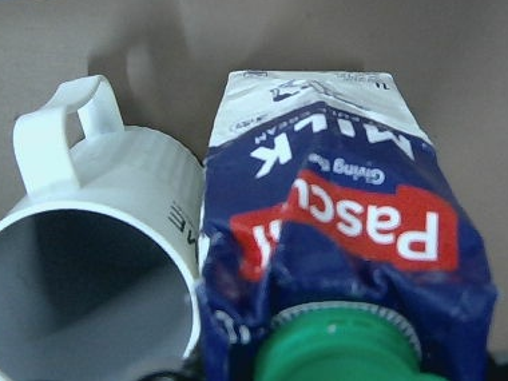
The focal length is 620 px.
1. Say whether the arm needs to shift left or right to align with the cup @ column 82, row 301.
Left
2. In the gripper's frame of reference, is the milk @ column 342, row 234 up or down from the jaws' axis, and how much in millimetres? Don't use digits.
Up: thirty-three millimetres
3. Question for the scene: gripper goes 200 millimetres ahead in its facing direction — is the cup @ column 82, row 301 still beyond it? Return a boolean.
False
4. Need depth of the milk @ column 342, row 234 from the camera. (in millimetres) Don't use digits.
One hundred thirty-one millimetres
